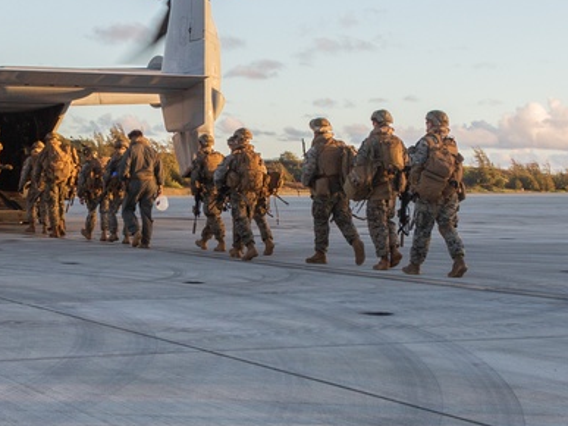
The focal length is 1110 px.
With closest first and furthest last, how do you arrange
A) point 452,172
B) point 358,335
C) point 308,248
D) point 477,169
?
point 358,335, point 452,172, point 308,248, point 477,169

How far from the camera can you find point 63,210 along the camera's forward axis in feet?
60.5

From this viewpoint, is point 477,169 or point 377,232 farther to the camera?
point 477,169

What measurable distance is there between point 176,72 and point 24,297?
400 inches

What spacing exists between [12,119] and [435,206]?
10996 mm

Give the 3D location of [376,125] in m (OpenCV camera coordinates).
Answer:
(1.03, -0.99, 12.93)

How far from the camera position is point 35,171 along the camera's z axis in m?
18.2

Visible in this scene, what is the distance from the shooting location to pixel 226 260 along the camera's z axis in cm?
1432

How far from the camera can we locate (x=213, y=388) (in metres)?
5.59

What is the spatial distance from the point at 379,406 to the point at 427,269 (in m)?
8.10

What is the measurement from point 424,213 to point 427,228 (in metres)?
0.20

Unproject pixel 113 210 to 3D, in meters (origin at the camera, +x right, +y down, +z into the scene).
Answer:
(-2.70, -0.04, 17.53)

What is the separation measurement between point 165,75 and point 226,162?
15.7 ft

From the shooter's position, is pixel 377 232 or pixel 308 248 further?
pixel 308 248

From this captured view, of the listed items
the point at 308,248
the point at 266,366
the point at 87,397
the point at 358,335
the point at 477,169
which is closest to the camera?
the point at 87,397

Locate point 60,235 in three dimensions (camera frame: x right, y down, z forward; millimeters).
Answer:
(-3753, 382, 18467)

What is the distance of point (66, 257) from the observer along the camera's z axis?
1430 centimetres

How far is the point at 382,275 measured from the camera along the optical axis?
12.4 meters

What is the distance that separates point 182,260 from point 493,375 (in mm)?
8350

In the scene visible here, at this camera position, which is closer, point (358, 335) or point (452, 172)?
point (358, 335)

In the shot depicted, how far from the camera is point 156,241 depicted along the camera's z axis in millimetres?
18238

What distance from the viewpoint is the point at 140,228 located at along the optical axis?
17664 millimetres

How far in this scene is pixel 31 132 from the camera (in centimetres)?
2047
